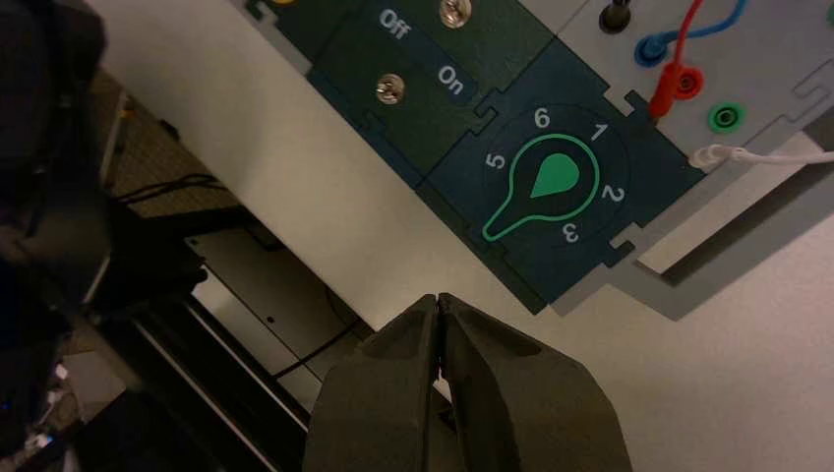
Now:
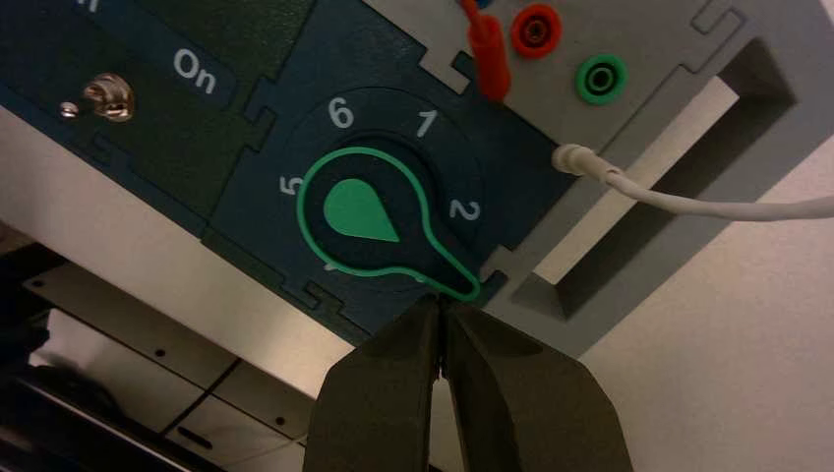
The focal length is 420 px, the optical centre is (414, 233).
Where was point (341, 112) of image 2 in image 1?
[542, 117]
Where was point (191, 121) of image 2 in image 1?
[437, 110]
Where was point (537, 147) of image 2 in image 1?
[673, 156]
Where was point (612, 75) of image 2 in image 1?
[734, 116]
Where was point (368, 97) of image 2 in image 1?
[562, 110]
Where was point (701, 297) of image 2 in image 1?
[778, 330]
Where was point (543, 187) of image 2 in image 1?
[673, 183]
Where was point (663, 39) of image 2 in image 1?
[771, 98]
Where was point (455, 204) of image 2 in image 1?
[607, 188]
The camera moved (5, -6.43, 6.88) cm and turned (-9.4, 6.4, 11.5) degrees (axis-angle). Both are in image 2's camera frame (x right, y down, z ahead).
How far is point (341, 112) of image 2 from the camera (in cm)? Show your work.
In image 1: (542, 117)
Lens distortion: small
Without the rotation = (542, 117) rotated by (9.4, -6.4, -11.5) degrees = (466, 23)
Disparity in x = 466 - 341 = 125 px
Pixels from centre = 466 - 414 = 52 px
Depth = (focal length * move right - pixels from centre * move ahead) / disparity = (420 * 5 - 52 * 6.88) / 125 = (2100 - 357.76) / 125 = 1742.24 / 125 = 13.9 cm
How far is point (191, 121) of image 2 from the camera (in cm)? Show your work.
In image 1: (437, 110)
Lens distortion: small
Without the rotation = (437, 110) rotated by (9.4, -6.4, -11.5) degrees = (356, 33)
Disparity in x = 356 - 191 = 165 px
Pixels from centre = 356 - 414 = -58 px
Depth = (focal length * move right - pixels from centre * move ahead) / disparity = (420 * 5 - (-58) * 6.88) / 165 = (2100 - (-399.04)) / 165 = 2499.04 / 165 = 15.1 cm
